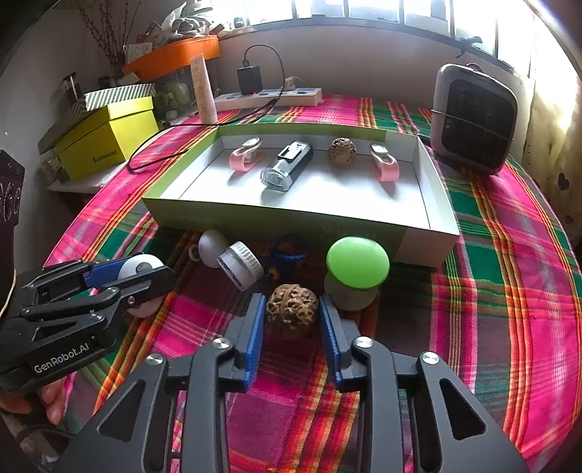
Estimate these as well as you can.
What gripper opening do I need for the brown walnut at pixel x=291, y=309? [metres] 0.027 m
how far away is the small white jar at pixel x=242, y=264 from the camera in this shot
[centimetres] 12.5 cm
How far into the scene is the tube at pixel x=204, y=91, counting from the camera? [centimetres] 31.1 cm
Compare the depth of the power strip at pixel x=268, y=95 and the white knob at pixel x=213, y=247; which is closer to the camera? the white knob
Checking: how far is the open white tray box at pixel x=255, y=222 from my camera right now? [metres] 0.145 m
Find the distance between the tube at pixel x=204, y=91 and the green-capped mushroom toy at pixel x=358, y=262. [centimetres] 39.3 cm
